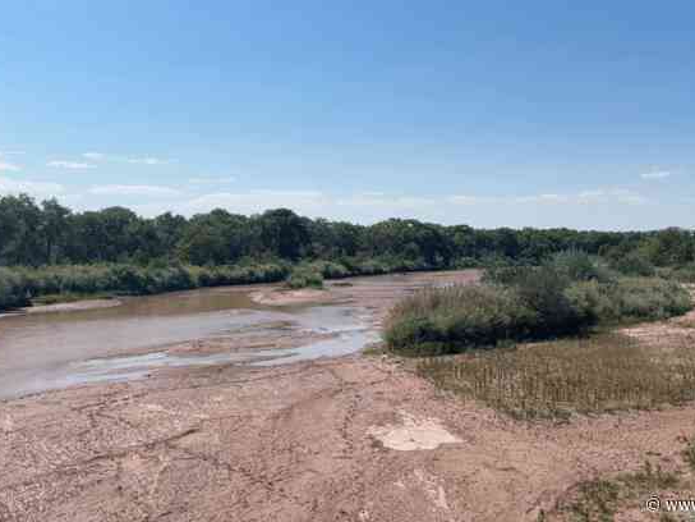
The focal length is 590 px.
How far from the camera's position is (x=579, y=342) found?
913 inches

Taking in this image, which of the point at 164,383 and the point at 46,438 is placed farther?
the point at 164,383

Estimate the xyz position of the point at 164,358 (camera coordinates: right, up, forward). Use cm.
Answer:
(-710, -378, 2256)

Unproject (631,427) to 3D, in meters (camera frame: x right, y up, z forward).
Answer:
(5.73, -3.37, 12.14)

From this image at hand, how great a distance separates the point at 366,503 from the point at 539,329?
18.3 meters

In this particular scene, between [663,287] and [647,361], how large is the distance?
1785cm

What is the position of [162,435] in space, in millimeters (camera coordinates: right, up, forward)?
(-3908, -3689, 12327)

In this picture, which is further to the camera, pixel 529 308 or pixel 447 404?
pixel 529 308

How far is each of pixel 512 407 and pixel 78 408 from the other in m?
10.6

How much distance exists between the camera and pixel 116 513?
8778 millimetres

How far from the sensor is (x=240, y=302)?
4739 centimetres

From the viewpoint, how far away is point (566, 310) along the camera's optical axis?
26.4 meters

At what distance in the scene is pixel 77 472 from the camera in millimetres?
10307

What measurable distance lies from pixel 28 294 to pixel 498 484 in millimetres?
45447

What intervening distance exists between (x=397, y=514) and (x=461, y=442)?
3.27 meters

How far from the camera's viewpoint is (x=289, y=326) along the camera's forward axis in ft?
105

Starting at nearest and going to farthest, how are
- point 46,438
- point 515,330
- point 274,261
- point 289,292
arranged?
point 46,438 < point 515,330 < point 289,292 < point 274,261

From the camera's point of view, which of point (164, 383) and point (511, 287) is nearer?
point (164, 383)

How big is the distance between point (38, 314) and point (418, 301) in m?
28.1

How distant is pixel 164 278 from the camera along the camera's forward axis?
58.8m

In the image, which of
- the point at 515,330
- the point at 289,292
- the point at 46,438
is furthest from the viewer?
the point at 289,292

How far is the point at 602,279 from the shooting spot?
3586 centimetres

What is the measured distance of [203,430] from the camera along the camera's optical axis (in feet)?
41.6
